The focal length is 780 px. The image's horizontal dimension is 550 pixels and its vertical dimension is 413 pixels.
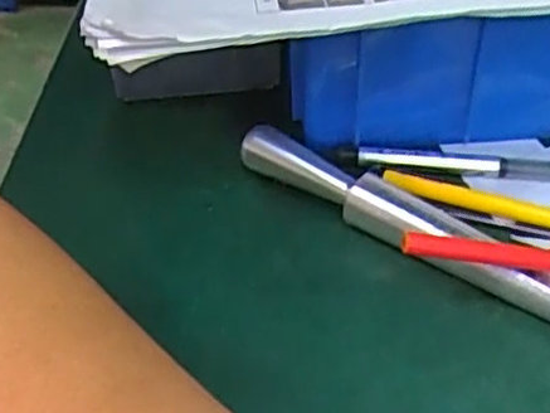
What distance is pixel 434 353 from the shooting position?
11.49 inches

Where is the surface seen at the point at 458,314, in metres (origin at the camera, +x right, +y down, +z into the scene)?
(0.073, 0.043, 0.308)

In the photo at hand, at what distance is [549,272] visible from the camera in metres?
0.299

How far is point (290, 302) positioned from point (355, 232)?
1.79 inches

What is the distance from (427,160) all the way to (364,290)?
3.22 inches

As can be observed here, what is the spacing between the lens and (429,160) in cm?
36.7

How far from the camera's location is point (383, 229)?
335 millimetres

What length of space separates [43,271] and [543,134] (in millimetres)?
252

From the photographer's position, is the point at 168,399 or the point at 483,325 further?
the point at 483,325

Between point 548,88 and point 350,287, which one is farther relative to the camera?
point 548,88

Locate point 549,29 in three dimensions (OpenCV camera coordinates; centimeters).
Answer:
(11.8, -7.6, 33.0)

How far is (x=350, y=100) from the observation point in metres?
0.359

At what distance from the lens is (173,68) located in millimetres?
372

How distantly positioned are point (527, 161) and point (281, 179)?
0.382 feet

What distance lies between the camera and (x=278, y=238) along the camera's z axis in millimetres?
342

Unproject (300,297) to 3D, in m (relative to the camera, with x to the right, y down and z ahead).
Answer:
(0.010, 0.037, 0.319)

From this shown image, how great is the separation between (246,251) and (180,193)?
6.3 cm

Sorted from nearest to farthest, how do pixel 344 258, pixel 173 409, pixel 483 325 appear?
pixel 173 409 < pixel 483 325 < pixel 344 258

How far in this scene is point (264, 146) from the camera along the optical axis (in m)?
0.357

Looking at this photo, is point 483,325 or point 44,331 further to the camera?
point 483,325

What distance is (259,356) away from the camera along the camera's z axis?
0.994ft

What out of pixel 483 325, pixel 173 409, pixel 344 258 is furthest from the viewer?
pixel 344 258

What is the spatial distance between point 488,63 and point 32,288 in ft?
0.718
